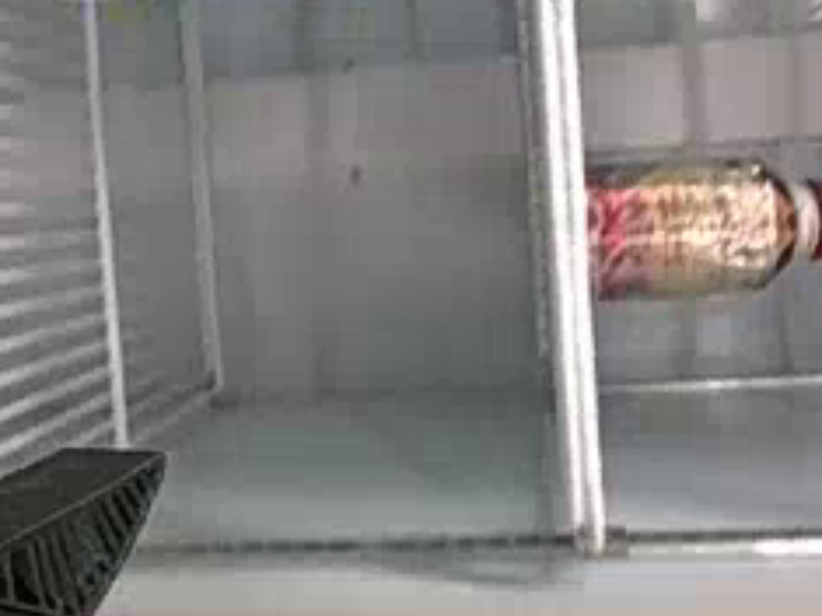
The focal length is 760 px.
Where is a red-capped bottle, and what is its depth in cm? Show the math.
Position in the image: (701, 225)
Endpoints: (722, 161), (728, 291)
Apparent size = sqrt((728 - 722)^2 + (291 - 161)^2) = 130 px
Physical size: about 5.9 cm
Depth = focal length * physical size / apparent size = 760 * 5.9 / 130 = 34.5 cm
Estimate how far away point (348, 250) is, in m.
0.658
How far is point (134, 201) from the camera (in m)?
0.644
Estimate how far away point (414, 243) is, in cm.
65.3
